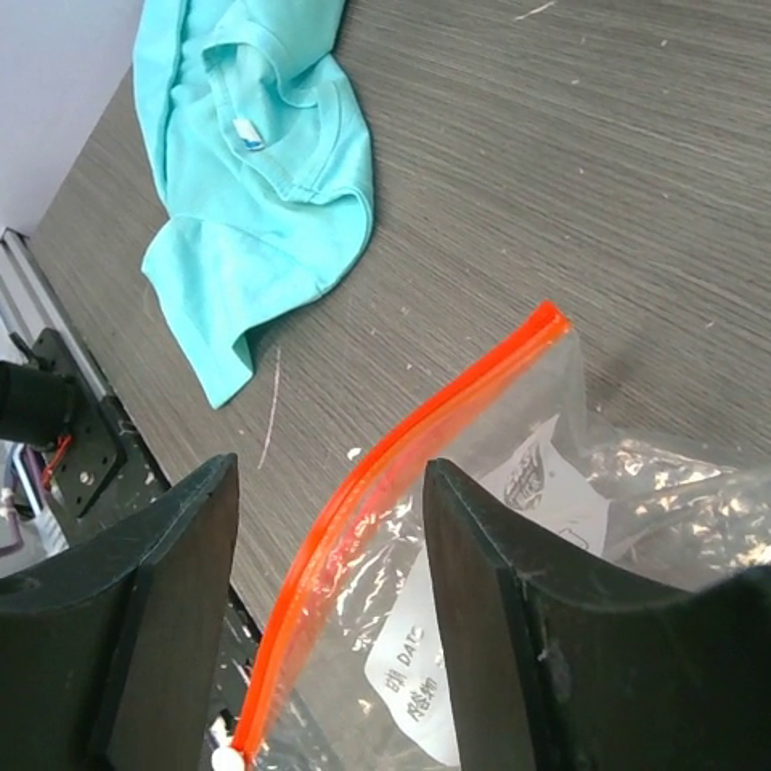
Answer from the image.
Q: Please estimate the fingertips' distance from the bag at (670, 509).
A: 6.9 inches
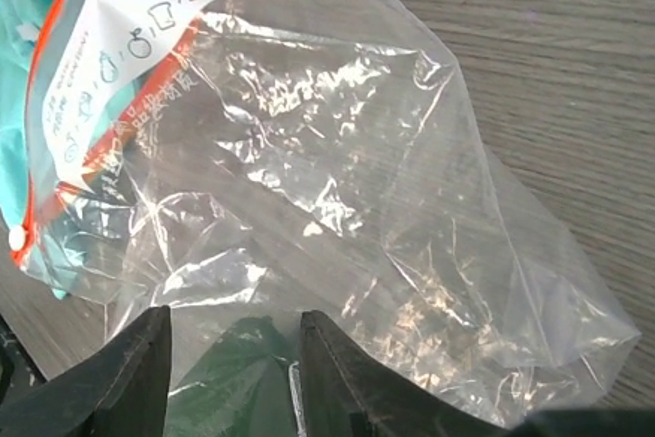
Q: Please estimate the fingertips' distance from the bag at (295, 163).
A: 3.6 inches
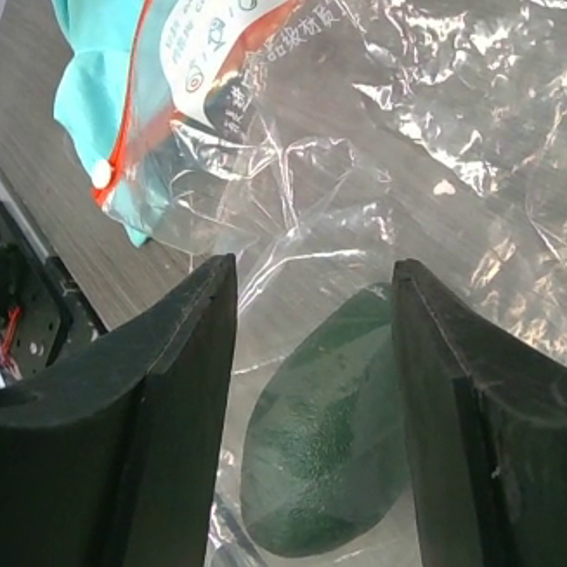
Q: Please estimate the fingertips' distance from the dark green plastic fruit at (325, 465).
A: 3.8 inches
